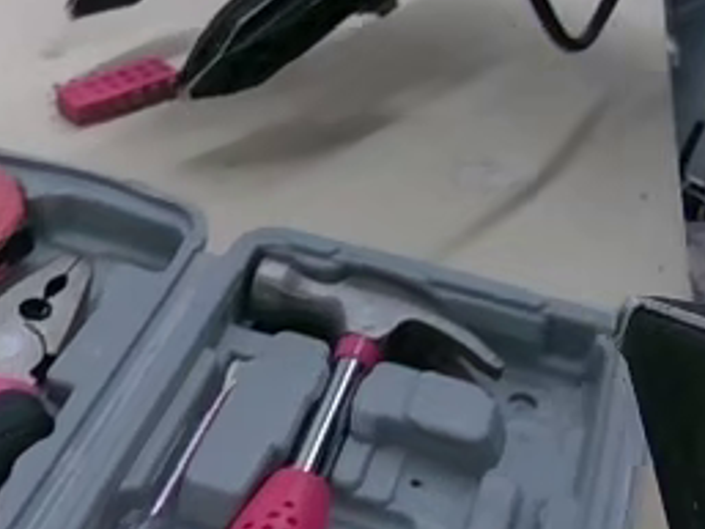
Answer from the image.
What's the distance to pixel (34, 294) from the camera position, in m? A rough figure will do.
0.29 m
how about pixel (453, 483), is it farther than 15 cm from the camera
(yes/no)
Yes
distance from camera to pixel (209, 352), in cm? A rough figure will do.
29 cm
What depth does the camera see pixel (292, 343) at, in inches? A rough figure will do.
12 in
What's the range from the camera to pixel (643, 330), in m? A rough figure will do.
0.10 m
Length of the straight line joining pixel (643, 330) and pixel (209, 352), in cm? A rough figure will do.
20 cm
